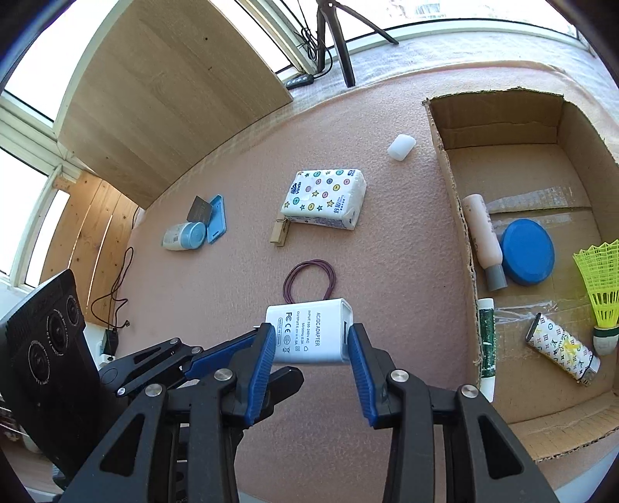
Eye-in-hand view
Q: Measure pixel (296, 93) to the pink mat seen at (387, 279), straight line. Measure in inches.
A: 15.5 inches
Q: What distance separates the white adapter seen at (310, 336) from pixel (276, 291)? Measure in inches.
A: 5.0 inches
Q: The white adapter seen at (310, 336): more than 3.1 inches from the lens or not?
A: yes
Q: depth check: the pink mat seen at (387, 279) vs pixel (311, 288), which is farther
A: pixel (311, 288)
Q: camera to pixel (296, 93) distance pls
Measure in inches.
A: 14.3 inches
